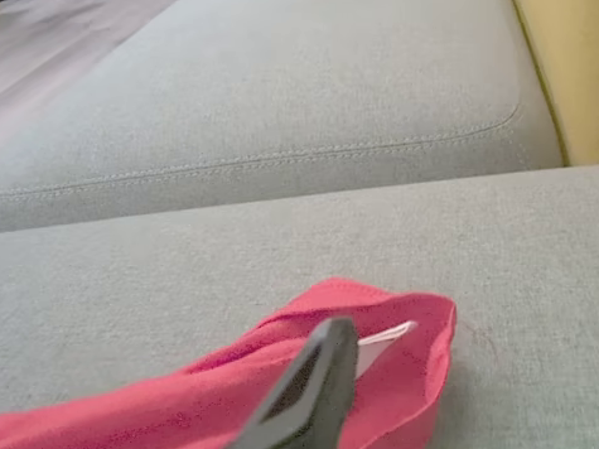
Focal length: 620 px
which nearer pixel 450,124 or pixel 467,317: Pixel 467,317.
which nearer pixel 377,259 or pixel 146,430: Pixel 146,430.
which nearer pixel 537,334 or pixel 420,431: Pixel 420,431.
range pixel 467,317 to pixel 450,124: 31.4 cm.
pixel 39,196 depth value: 62.4 cm.
